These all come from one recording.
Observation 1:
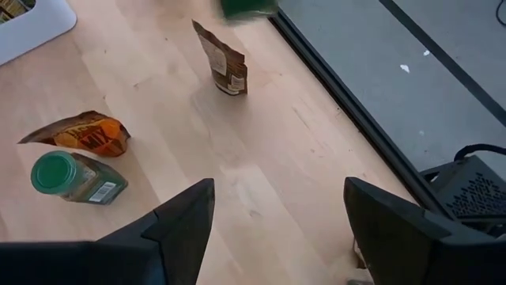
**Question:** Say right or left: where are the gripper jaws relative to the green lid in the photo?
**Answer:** right

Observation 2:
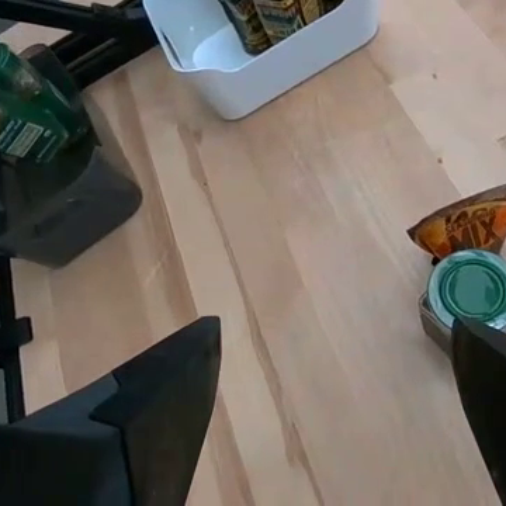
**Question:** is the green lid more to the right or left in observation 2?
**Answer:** right

